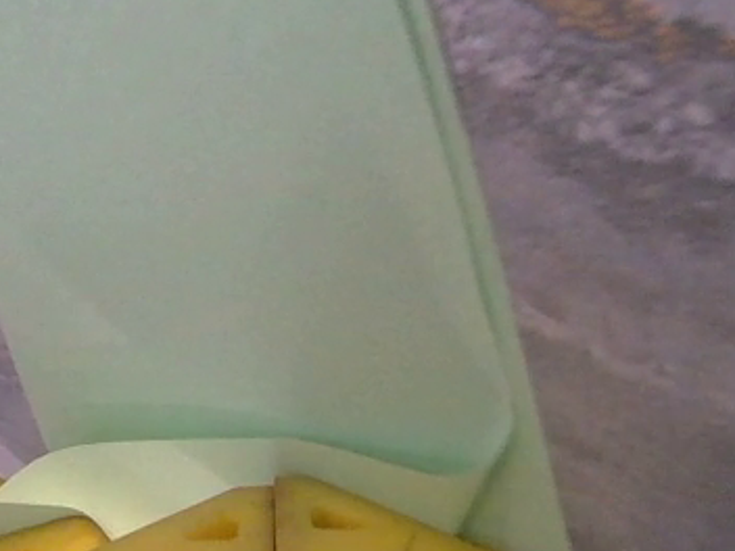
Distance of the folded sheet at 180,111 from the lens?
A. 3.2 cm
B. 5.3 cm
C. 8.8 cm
C. 8.8 cm
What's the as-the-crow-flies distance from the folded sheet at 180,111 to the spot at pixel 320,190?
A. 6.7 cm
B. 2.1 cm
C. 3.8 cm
B. 2.1 cm
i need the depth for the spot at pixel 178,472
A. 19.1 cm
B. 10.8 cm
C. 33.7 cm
B. 10.8 cm
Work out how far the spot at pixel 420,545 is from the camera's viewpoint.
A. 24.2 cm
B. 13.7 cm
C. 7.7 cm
C. 7.7 cm
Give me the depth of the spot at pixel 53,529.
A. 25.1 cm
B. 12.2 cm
B. 12.2 cm
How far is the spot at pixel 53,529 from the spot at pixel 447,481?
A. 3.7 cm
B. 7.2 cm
B. 7.2 cm
